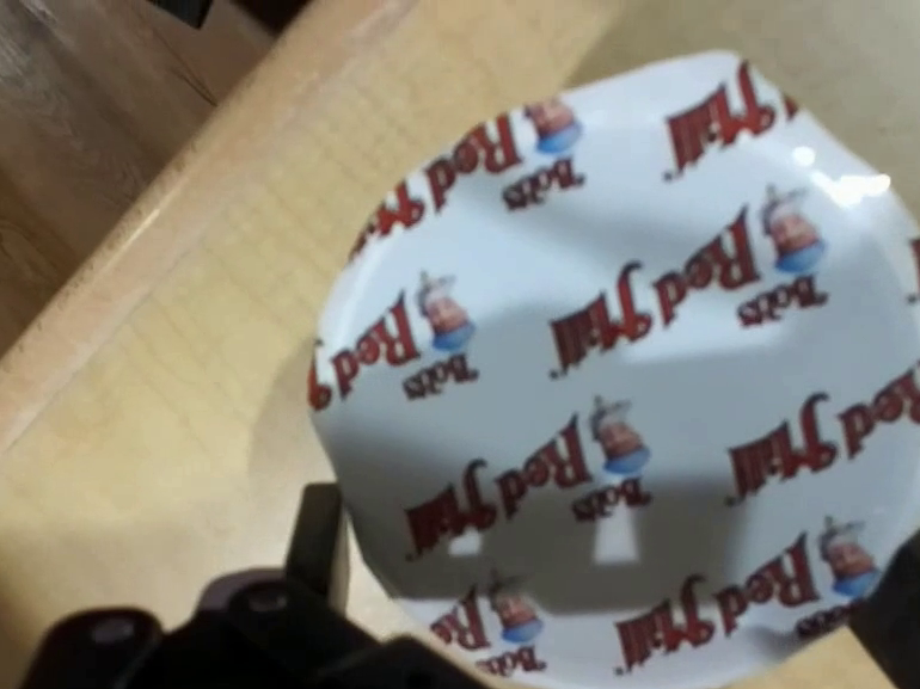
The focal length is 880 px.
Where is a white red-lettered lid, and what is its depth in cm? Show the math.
Position in the image: (636, 371)
Opposite edges: (538, 103), (747, 673)
Span in pixels = sqrt((747 - 538)**2 + (673 - 103)**2) = 607 px
Actual span ~ 9.1 cm
Depth = focal length * actual span / span in pixels = 880 * 9.1 / 607 = 13.2 cm
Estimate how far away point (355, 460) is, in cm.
14.1
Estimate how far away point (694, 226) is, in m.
0.119
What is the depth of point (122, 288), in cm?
23.8
